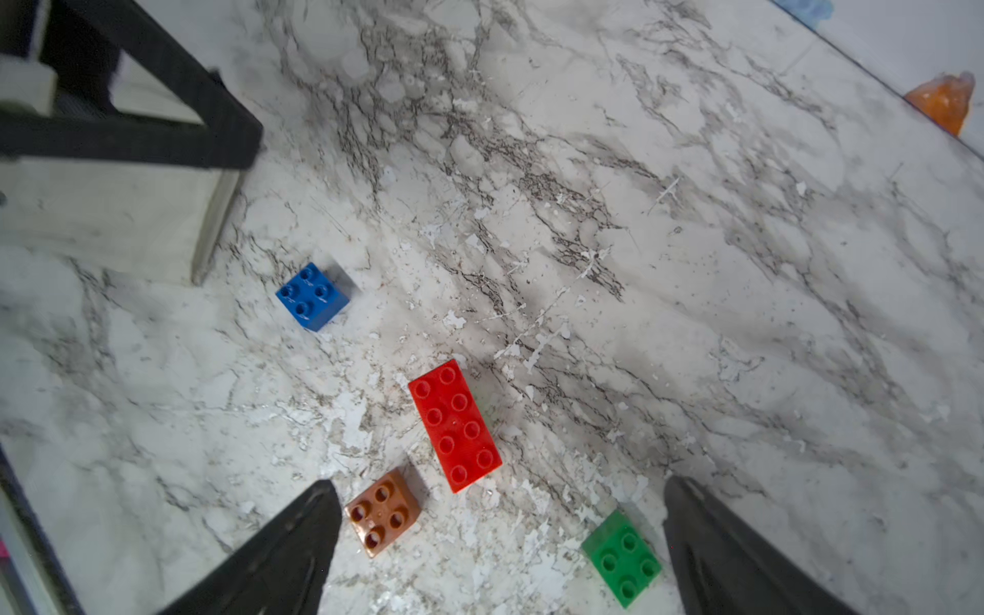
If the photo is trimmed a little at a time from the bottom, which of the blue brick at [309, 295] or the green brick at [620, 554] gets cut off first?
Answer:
the green brick
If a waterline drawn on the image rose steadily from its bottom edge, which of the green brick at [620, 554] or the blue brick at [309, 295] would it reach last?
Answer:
the blue brick
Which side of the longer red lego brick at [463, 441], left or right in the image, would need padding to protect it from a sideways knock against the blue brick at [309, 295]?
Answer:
left
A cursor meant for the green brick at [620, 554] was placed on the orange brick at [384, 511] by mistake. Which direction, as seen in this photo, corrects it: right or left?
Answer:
right
